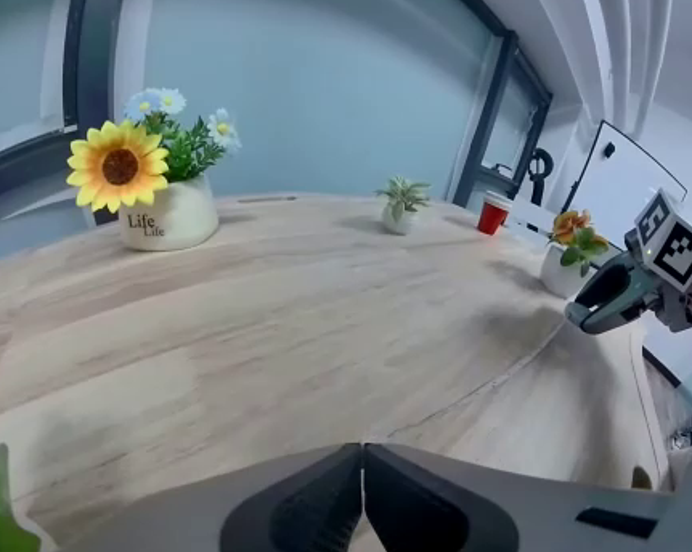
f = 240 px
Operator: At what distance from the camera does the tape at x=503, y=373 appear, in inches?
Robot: 6
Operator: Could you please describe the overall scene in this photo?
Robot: A light wooden table stands in a room with pale blue panels and dark frames behind it. On the table are several potted plants with leaves or flowers, along with a red cup. A robotic gripper with black-and-white markers reaches in from the right, and dark gripper jaws are visible at the bottom edge.
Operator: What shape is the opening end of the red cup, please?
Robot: It is round.
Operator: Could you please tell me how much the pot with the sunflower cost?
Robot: I'm sorry, but the photo doesn't show what the pot with the sunflower cost.
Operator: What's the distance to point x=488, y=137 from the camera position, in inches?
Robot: 49
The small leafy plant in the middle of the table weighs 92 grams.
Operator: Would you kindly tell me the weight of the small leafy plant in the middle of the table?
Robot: The small leafy plant weighs 92 grams.
